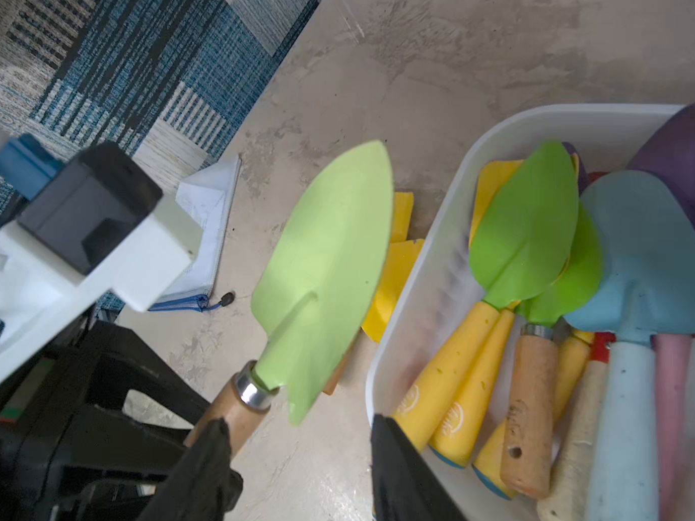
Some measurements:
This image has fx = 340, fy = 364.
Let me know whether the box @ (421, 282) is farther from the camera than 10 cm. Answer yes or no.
yes
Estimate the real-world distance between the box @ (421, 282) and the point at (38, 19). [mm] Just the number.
575
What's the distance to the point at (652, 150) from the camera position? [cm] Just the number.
22.1
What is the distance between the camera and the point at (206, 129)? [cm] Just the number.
60.0
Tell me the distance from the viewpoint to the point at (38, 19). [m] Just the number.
0.385
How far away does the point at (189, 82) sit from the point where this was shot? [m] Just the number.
0.545
